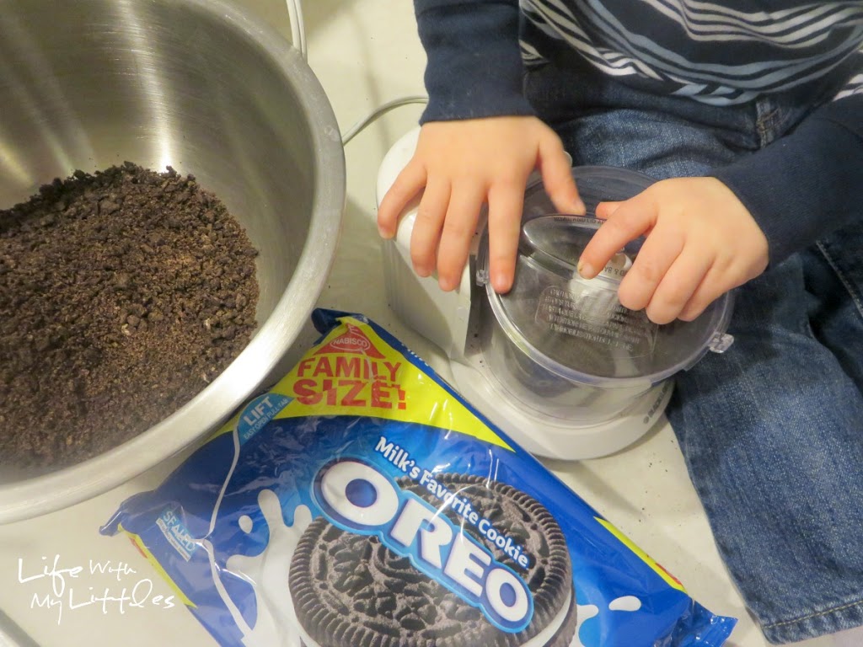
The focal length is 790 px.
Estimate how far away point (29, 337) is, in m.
0.354
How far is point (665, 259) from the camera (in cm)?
33.5
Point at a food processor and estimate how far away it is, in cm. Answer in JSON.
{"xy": [549, 325], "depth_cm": 35.5}
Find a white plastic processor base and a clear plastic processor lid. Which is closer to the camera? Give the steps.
White plastic processor base: at (469, 359), depth ≈ 42.3 cm
Clear plastic processor lid: at (591, 306), depth ≈ 35.4 cm
Comparison: 35.4 < 42.3
Closer: clear plastic processor lid
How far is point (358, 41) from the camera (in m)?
0.556
